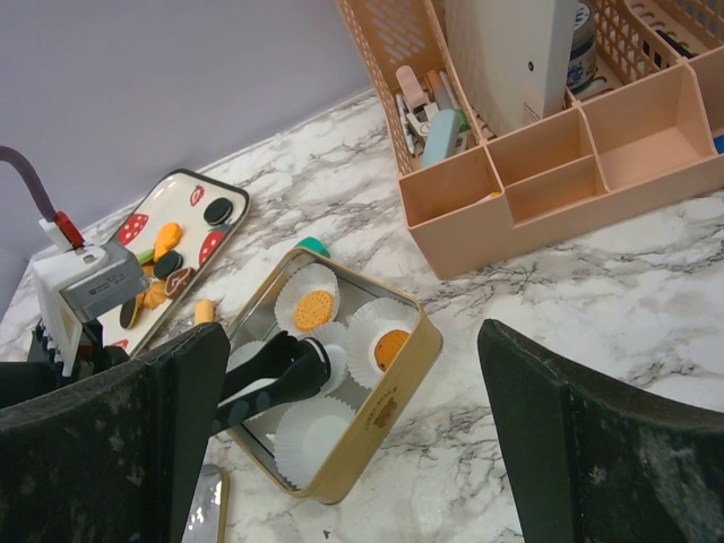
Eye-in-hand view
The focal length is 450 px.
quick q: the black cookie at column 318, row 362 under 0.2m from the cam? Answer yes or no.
no
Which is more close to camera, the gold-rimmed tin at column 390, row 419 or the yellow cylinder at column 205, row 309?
the gold-rimmed tin
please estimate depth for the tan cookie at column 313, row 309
0.463m
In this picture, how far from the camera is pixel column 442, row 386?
0.382m
